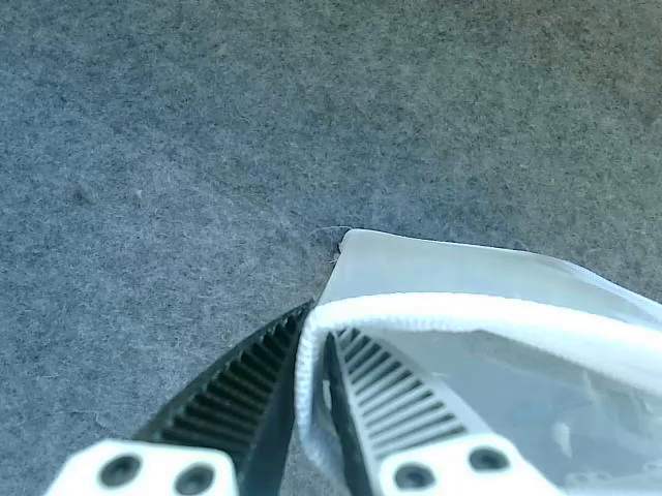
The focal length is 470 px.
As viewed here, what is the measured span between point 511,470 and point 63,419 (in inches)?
10.23

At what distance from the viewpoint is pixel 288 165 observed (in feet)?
1.007

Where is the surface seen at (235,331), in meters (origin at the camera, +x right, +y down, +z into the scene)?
(-0.056, 0.053, 0.280)

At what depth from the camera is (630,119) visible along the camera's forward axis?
1.162 feet

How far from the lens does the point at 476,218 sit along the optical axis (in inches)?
12.54

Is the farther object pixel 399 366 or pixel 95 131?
pixel 95 131

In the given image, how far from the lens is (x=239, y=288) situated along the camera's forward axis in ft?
0.937

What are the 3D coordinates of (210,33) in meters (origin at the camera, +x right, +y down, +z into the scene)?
(-0.080, -0.142, 0.318)

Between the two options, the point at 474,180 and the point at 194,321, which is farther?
the point at 474,180

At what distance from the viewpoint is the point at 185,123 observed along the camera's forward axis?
302 mm

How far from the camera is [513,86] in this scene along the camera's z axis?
345 millimetres

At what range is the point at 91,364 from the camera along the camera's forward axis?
26.5 cm

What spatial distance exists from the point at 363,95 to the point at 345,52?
3.5 centimetres

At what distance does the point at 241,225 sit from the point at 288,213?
0.030m

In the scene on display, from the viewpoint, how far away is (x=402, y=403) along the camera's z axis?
3.68 inches

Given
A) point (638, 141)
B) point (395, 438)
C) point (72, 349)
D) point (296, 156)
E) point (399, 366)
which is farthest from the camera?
point (638, 141)

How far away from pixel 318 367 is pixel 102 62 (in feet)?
0.904
